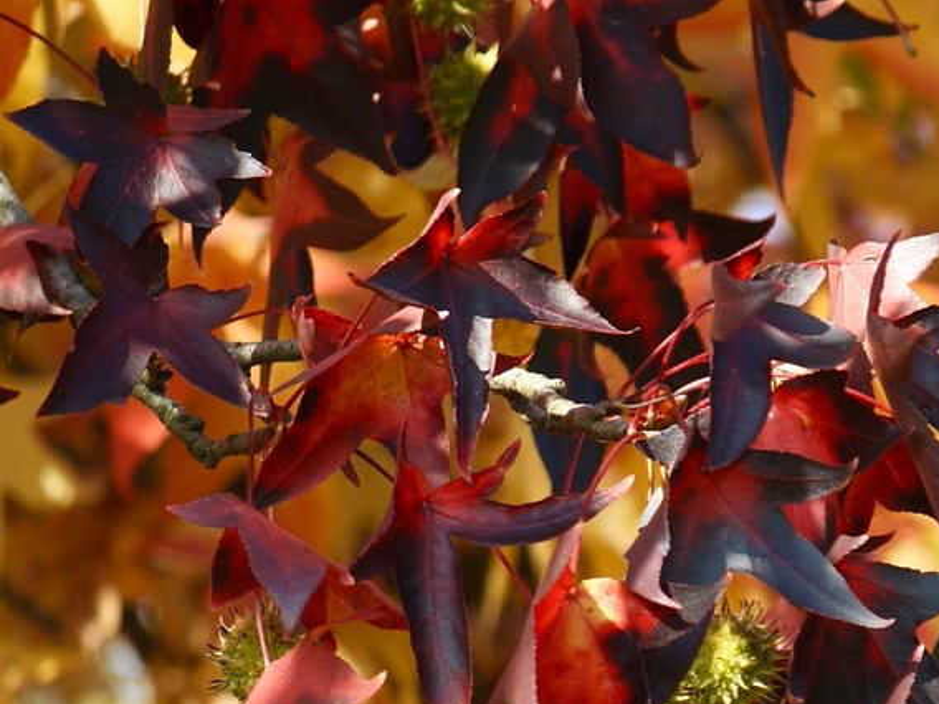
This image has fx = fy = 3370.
Q1. Say which is nearer to the lens: the point at (637,265) or the point at (815,693).
(A) the point at (815,693) (B) the point at (637,265)
A1. A

Q2. How far do you reckon the pink-tinged leaf near (438,567) is from the spiky seed pod near (729,673)?
(A) 0.130 m (B) 0.242 m (C) 0.070 m (D) 0.038 m
A2. C

Q3. How far are the point at (847,407) and the point at (389,433) from each other?
(A) 0.103 m (B) 0.195 m
A3. A

Q4. Judging from the image, how far is the point at (815,693) from the point at (637,265)?
(A) 0.331 m (B) 0.191 m (C) 0.111 m
A4. B

Q5. Distance of the pink-tinged leaf near (438,567) from camera < 0.4 m?
(A) Yes (B) No
A5. B

Q6. For this image, determine the depth of the spiky seed pod near (729,673).
(A) 0.402 m (B) 0.744 m
A6. B

Q7. camera to the point at (847,407) distance pls
(A) 1.056 m (B) 0.510 m (C) 0.734 m
A7. C

